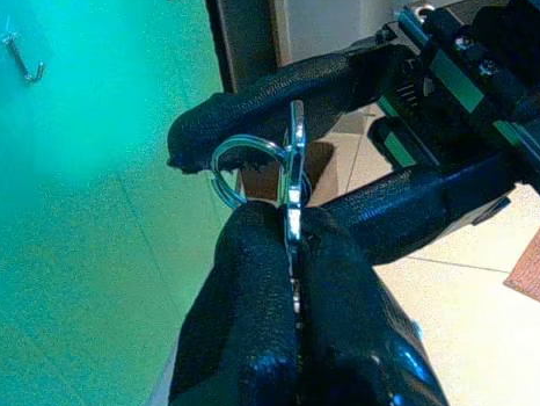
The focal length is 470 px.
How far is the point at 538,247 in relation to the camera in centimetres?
101.5

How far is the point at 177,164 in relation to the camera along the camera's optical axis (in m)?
0.116

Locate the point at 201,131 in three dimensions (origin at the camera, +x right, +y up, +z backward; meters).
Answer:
(-0.017, 0.017, -0.112)

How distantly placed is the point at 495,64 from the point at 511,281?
3.206 feet

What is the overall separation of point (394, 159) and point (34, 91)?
8.30 inches

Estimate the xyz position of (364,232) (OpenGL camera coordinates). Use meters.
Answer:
(0.022, -0.007, -0.115)

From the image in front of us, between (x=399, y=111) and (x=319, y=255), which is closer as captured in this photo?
(x=319, y=255)

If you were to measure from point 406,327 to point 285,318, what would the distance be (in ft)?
0.057

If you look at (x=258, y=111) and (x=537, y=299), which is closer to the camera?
(x=258, y=111)

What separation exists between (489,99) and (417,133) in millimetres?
28

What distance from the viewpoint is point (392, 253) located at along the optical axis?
4.76 inches

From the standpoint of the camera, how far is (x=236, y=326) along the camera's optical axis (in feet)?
0.209

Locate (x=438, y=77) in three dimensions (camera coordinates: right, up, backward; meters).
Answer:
(0.047, 0.035, -0.134)

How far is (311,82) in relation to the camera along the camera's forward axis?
5.11 inches

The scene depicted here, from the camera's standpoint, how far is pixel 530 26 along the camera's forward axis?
12.0 cm

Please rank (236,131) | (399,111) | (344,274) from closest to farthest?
1. (344,274)
2. (236,131)
3. (399,111)

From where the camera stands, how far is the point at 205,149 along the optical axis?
11.4 centimetres

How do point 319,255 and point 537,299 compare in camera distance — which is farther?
point 537,299

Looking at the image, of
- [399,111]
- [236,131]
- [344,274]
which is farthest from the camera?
[399,111]

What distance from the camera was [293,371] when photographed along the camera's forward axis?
6.3cm

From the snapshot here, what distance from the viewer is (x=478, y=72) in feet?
0.396

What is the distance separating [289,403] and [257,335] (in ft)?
0.033
